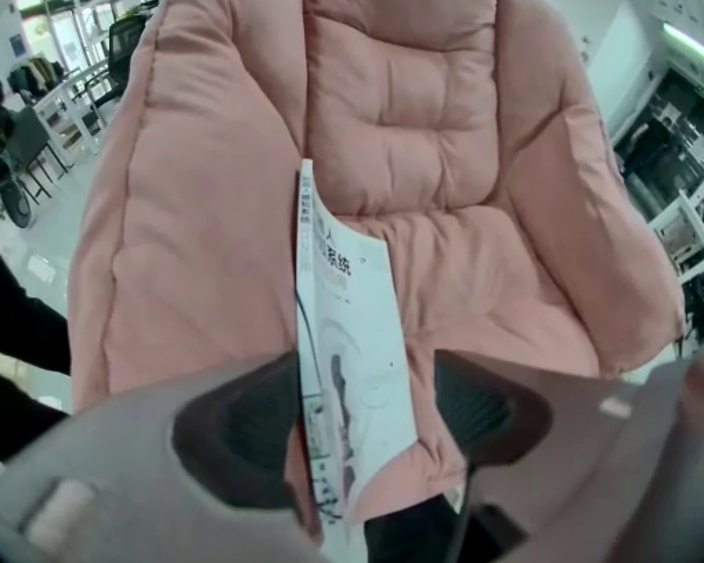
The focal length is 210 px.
Operator: The book — depth?
Robot: That's 178 mm.
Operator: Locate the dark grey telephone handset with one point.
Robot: I can't spot any dark grey telephone handset.
